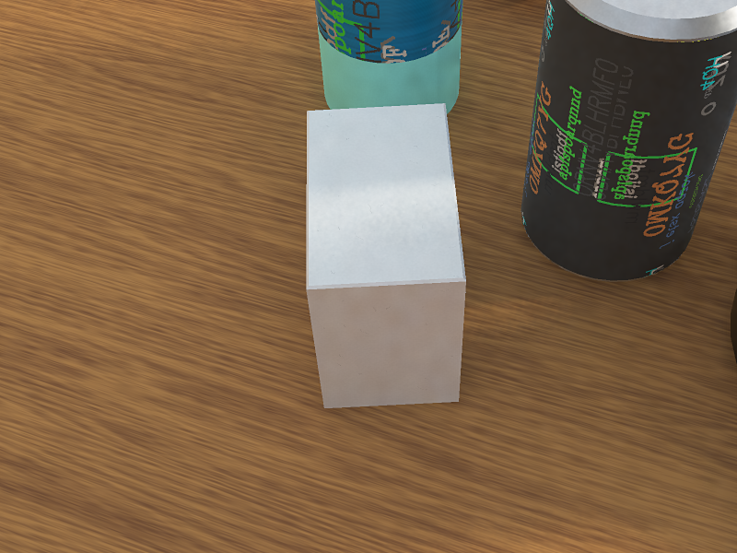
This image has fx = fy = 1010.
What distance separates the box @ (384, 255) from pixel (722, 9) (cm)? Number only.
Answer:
11.9
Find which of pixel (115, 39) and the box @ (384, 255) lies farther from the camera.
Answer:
pixel (115, 39)
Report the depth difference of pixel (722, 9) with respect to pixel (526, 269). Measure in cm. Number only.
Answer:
-10.0
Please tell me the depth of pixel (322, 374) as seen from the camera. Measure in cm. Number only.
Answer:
33.3
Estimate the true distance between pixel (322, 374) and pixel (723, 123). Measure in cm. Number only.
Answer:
15.3
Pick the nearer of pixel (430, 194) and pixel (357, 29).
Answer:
pixel (430, 194)
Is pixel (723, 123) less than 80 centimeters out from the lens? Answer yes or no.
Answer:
Yes.
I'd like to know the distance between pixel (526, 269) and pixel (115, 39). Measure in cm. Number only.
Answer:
23.0
